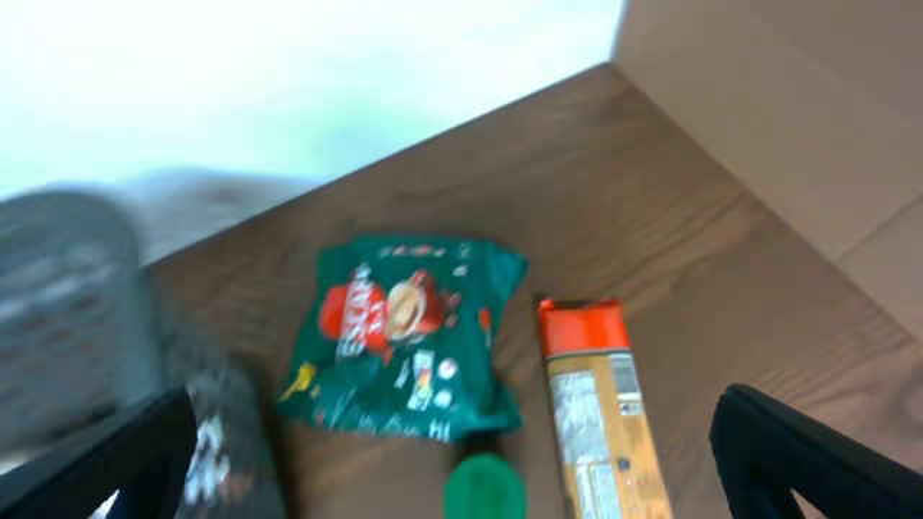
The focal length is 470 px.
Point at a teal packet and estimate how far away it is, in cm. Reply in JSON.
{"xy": [390, 372], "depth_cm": 42.5}
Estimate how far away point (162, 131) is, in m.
0.470
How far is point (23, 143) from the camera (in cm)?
41.8
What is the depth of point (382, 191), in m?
0.620
